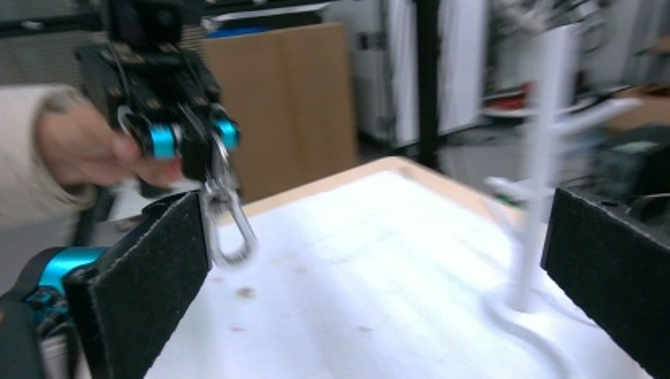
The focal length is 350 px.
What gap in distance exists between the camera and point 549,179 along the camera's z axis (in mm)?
272

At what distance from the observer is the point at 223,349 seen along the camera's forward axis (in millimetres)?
355

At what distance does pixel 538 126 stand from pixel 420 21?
1122 millimetres

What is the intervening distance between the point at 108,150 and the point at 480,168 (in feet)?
7.003

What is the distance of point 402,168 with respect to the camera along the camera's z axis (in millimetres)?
728

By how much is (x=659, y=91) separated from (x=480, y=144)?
1.094 metres

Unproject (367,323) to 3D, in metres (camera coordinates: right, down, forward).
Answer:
(0.033, 0.138, 0.360)

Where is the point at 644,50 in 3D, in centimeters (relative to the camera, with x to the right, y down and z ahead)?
(220.8, -99.0, 246.8)

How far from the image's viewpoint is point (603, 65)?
2.718 meters

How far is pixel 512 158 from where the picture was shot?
85.61 inches

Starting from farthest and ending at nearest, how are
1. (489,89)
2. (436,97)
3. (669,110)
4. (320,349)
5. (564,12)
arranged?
(489,89) → (564,12) → (669,110) → (436,97) → (320,349)

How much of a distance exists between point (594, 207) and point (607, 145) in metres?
1.602

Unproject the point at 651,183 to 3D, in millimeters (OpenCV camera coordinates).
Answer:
(1199, -25, 1313)

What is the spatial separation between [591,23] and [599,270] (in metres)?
3.195

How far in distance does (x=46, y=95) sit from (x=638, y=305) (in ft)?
1.191

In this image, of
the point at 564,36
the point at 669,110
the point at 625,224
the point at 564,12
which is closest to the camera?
the point at 625,224

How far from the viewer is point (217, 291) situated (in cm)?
43.4

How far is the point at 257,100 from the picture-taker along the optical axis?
1896 millimetres

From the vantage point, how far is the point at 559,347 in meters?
0.292

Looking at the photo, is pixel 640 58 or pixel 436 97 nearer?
pixel 436 97

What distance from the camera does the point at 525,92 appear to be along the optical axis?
263.3 centimetres

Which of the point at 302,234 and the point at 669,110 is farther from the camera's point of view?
the point at 669,110
